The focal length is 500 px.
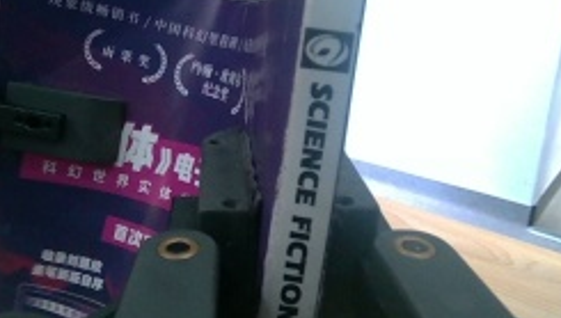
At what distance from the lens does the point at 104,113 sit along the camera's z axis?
0.162m

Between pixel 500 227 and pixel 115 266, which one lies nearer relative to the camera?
pixel 115 266

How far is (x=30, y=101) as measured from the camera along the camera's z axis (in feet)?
0.524

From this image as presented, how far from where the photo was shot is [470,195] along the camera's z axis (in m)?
1.924

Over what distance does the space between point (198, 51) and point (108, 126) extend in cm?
4.0

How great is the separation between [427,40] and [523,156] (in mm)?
517

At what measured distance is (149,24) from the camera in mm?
165

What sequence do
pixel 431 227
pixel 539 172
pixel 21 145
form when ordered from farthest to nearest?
pixel 539 172, pixel 431 227, pixel 21 145

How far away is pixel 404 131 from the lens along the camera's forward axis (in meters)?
2.004

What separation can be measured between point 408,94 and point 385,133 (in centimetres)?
18.7

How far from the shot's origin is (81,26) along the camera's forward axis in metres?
0.162

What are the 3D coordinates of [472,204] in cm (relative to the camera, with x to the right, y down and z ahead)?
(69.9, 16.6, 192.5)

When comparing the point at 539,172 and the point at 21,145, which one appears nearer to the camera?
the point at 21,145

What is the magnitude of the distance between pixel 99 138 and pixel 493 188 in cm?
190.3

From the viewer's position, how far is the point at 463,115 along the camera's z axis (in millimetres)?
1857

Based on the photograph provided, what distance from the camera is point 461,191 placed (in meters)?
1.938

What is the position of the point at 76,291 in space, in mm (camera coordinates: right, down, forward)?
(-74, 48, 175)

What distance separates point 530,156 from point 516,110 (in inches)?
6.40

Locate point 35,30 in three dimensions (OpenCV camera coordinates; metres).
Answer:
(-0.084, -0.044, 0.161)

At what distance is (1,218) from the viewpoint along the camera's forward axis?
168mm

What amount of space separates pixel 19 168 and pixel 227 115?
7.6cm

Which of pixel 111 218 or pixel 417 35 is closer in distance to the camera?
pixel 111 218

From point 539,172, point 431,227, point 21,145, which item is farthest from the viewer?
point 539,172
